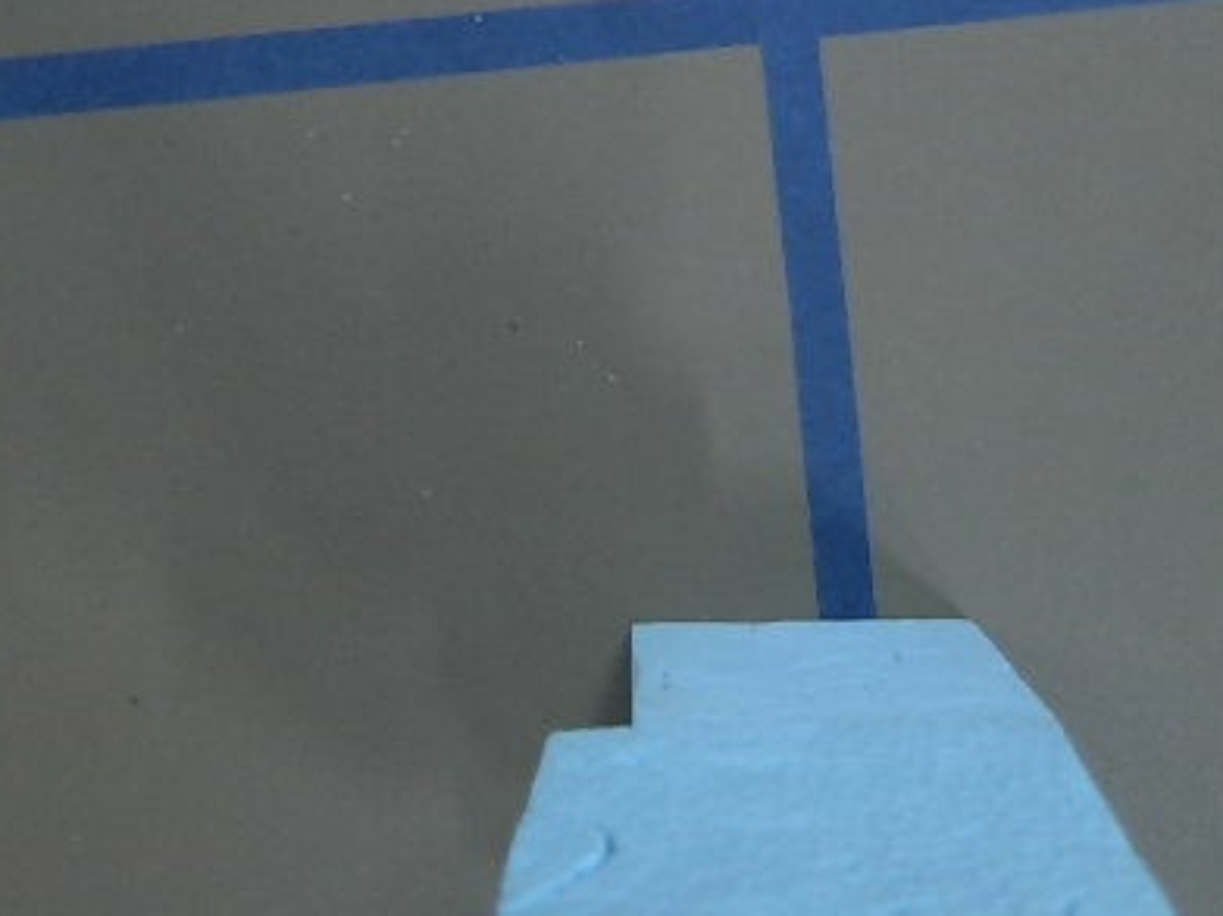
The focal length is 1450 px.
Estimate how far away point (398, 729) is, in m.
0.25
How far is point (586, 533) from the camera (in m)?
0.25
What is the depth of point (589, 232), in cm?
24.5
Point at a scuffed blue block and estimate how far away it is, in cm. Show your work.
Pixel: (842, 855)
Opposite edges: (514, 842), (1127, 842)
Span in the image = 1127 - 514 = 613 px
Physical span: about 6.2 cm
Distance from the camera = focal length * physical span / span in the image = 1450 * 6.2 / 613 = 14.7 cm
